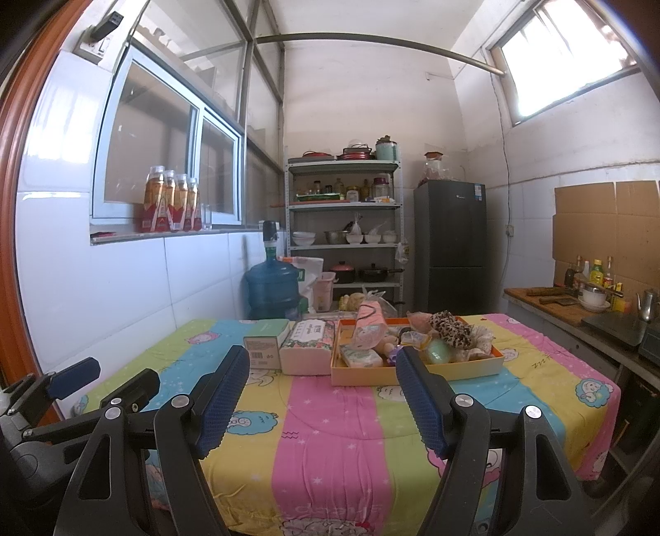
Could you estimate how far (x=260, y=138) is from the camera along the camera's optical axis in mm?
1791

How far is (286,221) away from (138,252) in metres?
1.652

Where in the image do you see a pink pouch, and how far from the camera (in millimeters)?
[368, 319], 436 millimeters

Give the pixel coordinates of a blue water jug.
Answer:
[272,288]

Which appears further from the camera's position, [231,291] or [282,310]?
[282,310]

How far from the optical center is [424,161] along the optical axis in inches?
89.36

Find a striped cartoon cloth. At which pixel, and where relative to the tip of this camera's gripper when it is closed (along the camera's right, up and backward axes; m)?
(330, 432), offset (0.006, -0.147, -0.144)

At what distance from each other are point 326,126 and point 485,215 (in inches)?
69.27

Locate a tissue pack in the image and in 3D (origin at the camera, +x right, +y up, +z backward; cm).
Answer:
(309, 344), at (-2.4, -10.1, -40.5)

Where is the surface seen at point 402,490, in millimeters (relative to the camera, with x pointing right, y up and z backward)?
(78, -207, -181)

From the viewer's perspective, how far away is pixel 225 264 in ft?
3.298

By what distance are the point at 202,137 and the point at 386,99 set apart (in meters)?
2.184

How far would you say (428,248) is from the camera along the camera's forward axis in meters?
1.933

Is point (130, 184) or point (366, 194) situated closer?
point (130, 184)

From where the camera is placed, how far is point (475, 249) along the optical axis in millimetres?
1850

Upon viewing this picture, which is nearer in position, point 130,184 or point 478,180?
point 130,184

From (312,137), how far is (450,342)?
2513 mm

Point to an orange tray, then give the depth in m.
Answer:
(453, 372), 0.349 m

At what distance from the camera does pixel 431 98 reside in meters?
2.106

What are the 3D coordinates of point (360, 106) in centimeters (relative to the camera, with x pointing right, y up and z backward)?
(37.9, 185.3, -219.9)

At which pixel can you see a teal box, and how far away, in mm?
(266, 339), 419 mm

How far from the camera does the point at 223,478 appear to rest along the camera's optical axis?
20.2 cm

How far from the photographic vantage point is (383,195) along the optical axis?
7.429 ft
